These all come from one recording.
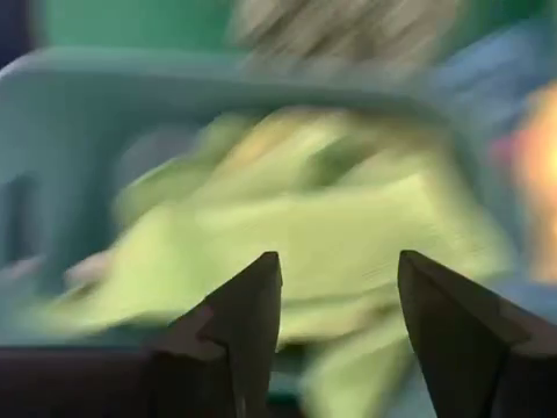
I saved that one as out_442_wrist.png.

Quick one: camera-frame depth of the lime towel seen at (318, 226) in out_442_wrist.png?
7.2 in
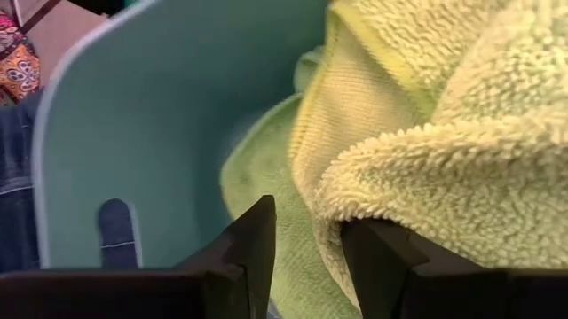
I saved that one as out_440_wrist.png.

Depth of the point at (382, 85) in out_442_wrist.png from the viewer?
7.5 in
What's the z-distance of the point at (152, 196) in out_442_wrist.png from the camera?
9.4 in
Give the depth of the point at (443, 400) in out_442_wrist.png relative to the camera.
3.2 in
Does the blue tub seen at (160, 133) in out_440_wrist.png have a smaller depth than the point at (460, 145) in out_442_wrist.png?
yes
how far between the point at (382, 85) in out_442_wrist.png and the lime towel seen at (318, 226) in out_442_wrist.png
3.2 in
